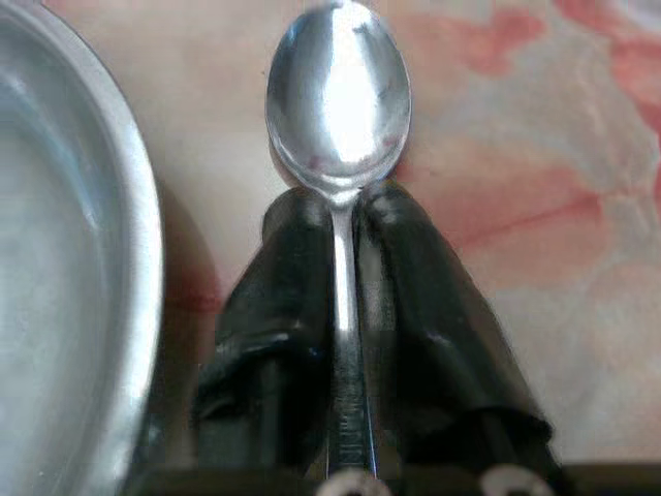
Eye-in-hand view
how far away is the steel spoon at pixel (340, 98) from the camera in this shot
About 11.4cm
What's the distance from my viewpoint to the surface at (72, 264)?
About 9.3cm
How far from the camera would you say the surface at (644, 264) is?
About 10.4cm
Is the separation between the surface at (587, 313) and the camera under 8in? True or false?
True
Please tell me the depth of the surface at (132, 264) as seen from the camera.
About 6.7cm
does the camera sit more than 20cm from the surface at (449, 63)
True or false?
False
